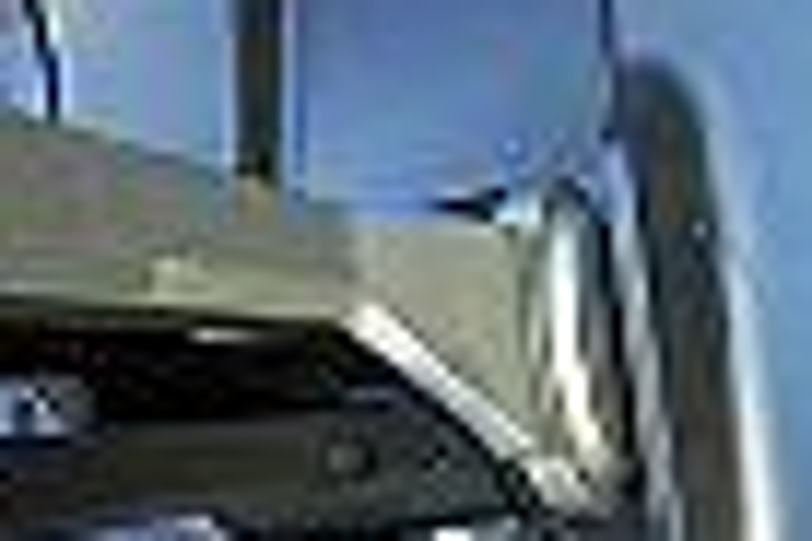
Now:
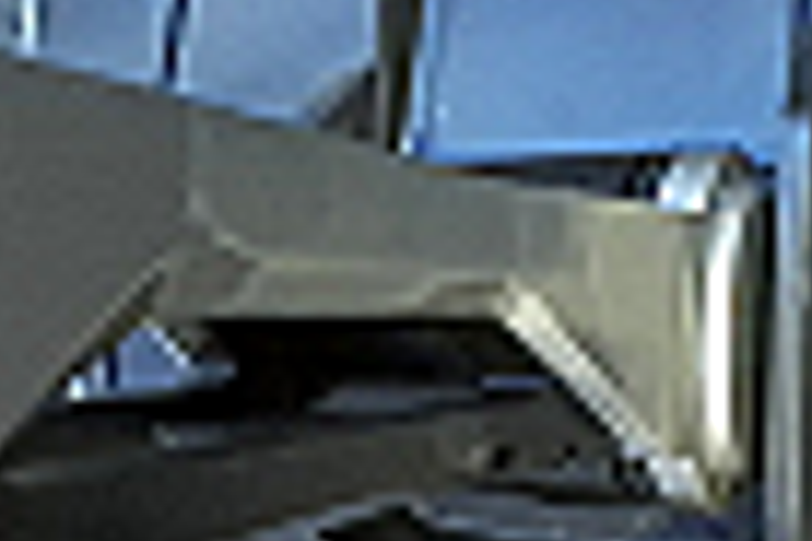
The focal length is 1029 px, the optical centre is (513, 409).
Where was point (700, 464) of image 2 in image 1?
[575, 463]
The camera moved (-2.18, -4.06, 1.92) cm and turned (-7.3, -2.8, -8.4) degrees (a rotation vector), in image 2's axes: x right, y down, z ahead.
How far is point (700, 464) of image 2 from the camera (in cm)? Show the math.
In image 1: (575, 463)
Lens distortion: small
Corrected for the turn = (575, 463) rotated by (7.3, 2.8, 8.4) degrees = (627, 344)
Parallax in y = 344 − 464 = -120 px
Pixels from centre = 344 − 409 = -65 px
Depth = (focal length × move down − pixels from centre × move ahead) / parallax = (1029 × (-4.06) − (-65) × 1.92) / (-120) = (-4177.74 − (-124.8)) / (-120) = -4052.94 / (-120) = 33.8 cm
